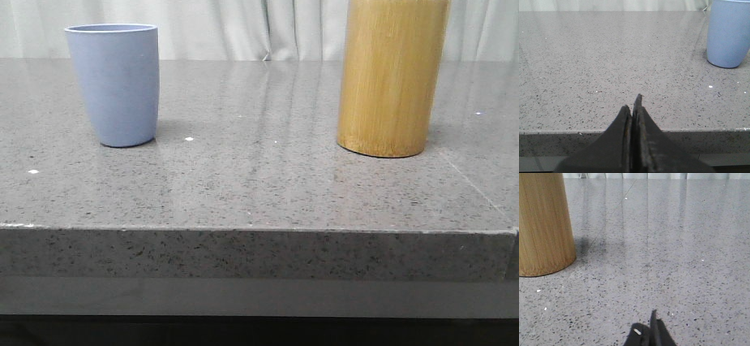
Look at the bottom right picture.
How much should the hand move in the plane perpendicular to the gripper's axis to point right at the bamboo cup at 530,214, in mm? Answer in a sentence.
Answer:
To point right at the bamboo cup at 530,214, I need to shift 114mm left and 34mm up.
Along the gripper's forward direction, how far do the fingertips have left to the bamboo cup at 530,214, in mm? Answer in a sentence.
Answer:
Only counting the approach direction, the bamboo cup at 530,214 is forward of the fingertip plane by 157mm.
